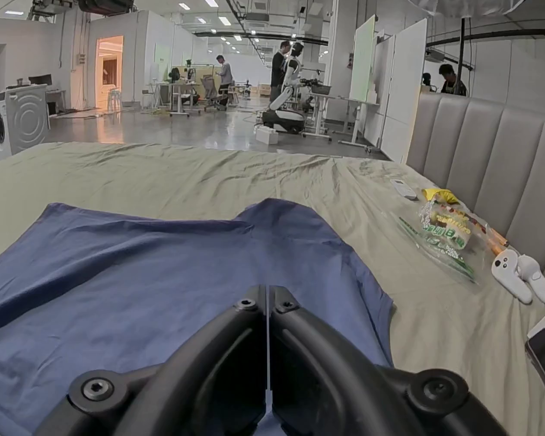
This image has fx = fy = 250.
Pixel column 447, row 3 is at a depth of 2.0 ft.
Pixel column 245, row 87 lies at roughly 20.5 ft from the camera.
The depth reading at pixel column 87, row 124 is 12.9 ft.
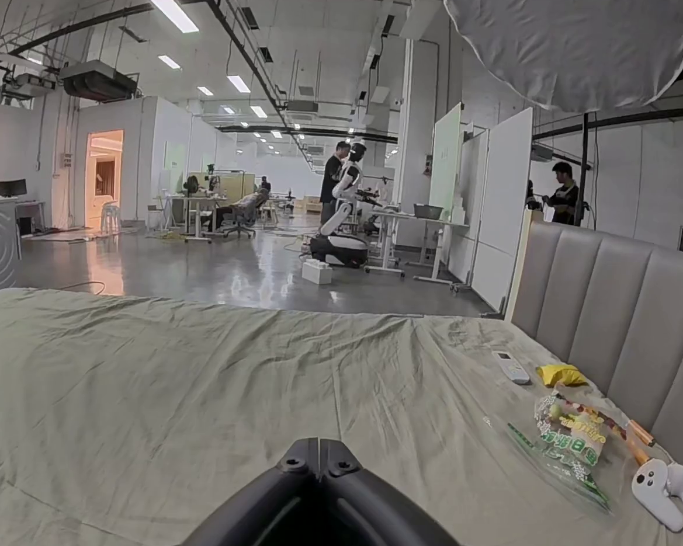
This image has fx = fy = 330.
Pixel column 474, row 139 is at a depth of 11.7 ft.
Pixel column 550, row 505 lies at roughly 1.0 ft from the camera.
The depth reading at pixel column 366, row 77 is 22.6 ft.
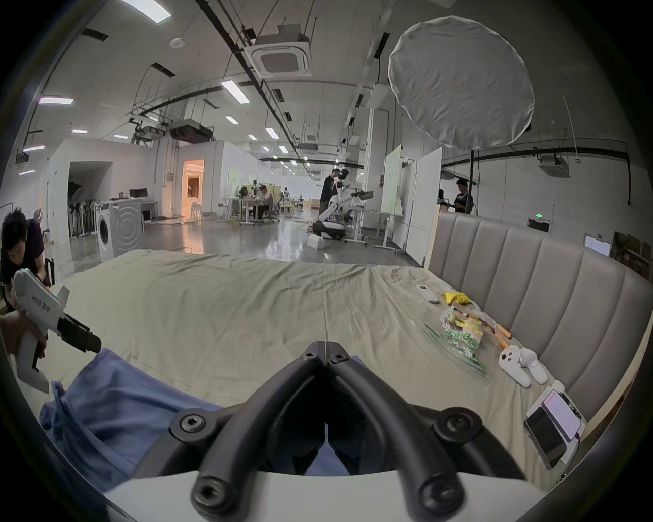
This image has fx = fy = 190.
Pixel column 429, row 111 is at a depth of 2.6 ft.
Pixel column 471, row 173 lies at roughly 3.5 ft from the camera.
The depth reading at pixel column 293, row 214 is 22.4 ft.
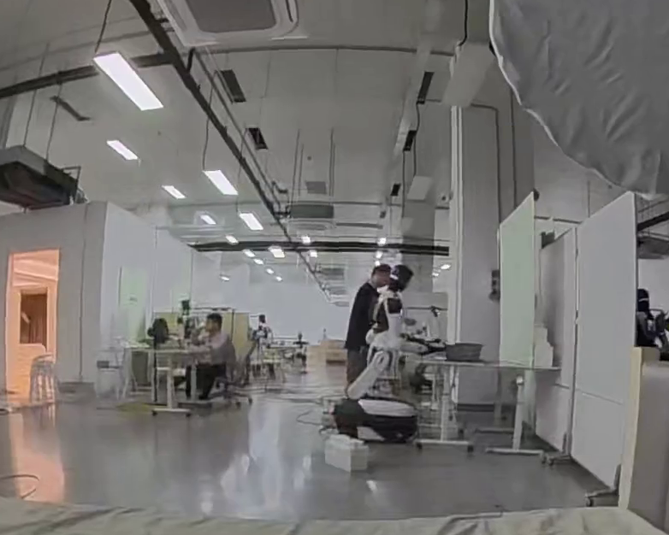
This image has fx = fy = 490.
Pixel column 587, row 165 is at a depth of 3.8 ft.
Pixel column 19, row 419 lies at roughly 15.3 ft from the camera.
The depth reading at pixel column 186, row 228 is 27.0 ft.
